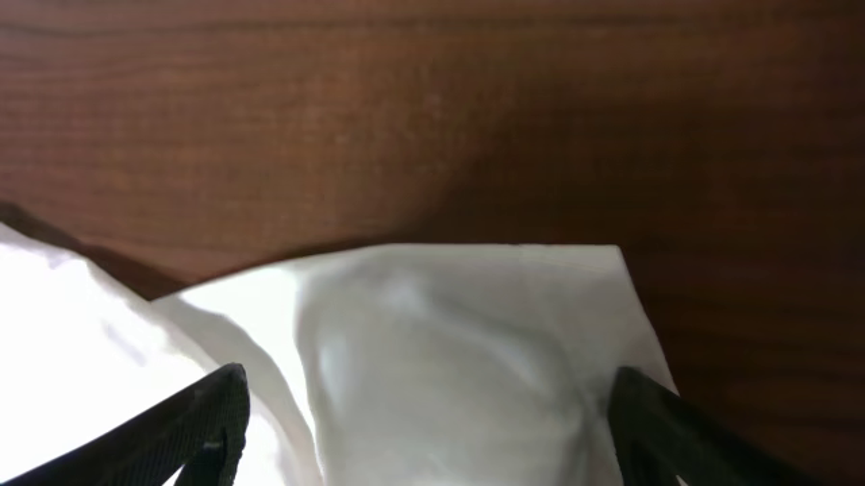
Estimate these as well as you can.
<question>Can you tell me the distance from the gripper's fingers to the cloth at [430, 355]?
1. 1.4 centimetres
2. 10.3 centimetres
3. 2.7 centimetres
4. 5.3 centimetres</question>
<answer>1. 1.4 centimetres</answer>
